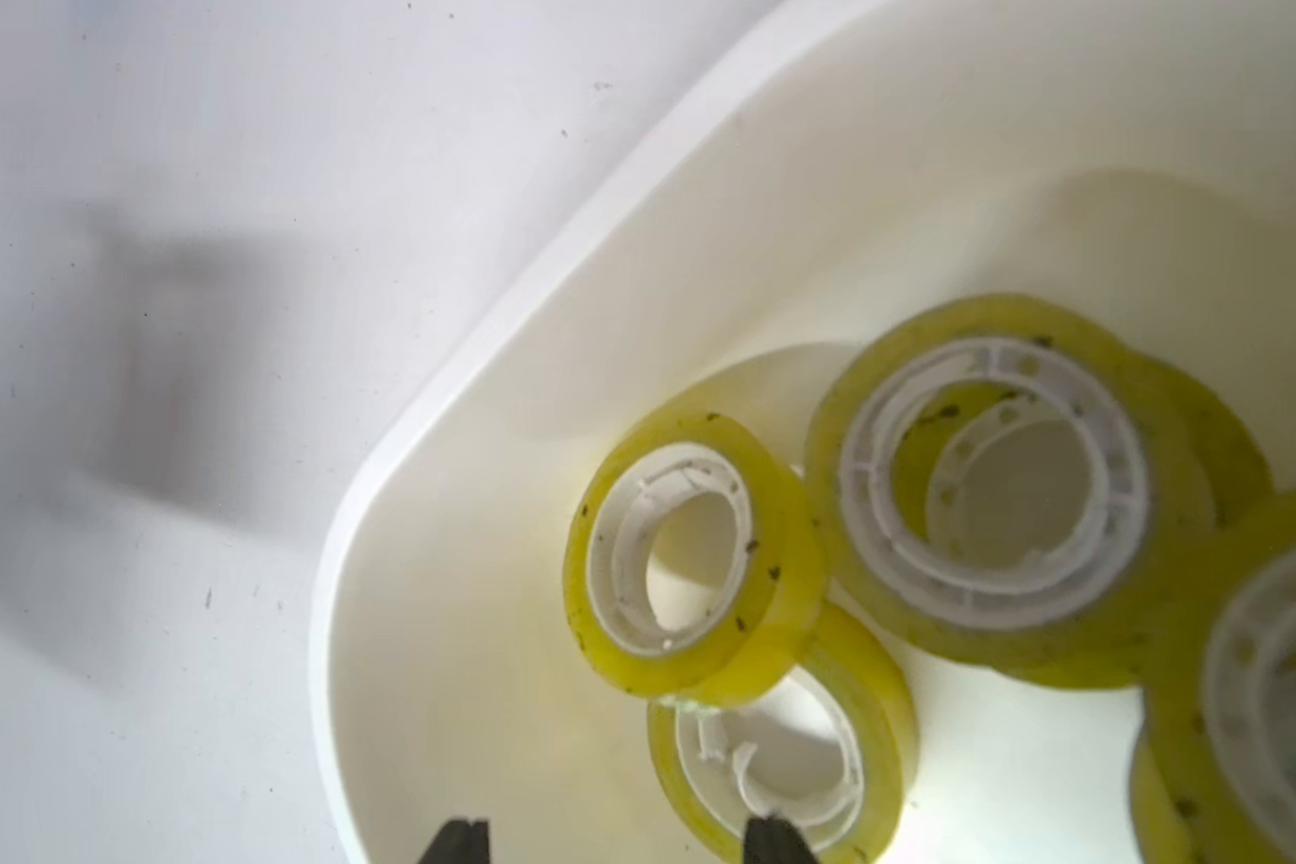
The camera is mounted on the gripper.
A hand sweeping in sideways from the right side of the frame would come level with which one first, the tape or the roll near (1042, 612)?
the roll
Which image direction, left or right, takes a centred tool toward the roll?
right
